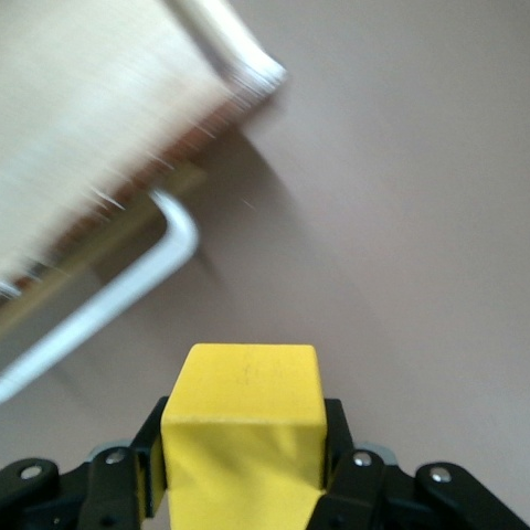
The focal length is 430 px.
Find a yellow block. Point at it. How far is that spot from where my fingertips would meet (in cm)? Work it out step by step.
Where the fingertips would meet: at (252, 422), depth ≈ 16.4 cm
Yellow block: at (242, 424), depth ≈ 13.2 cm
Forward = object depth - fingertip depth = 13.2 - 16.4 = -3.2 cm
Right of the fingertips ≈ -0.1 cm
Down from the fingertips ≈ -1.1 cm
Distance = sqrt(forward^2 + right^2 + down^2) = sqrt((-3.2)^2 + (-0.1)^2 + (-1.1)^2) = 3.4 cm
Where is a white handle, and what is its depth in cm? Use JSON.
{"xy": [169, 254], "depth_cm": 23.0}
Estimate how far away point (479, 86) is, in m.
0.352
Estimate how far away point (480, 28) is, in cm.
35.0
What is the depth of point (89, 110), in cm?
24.6
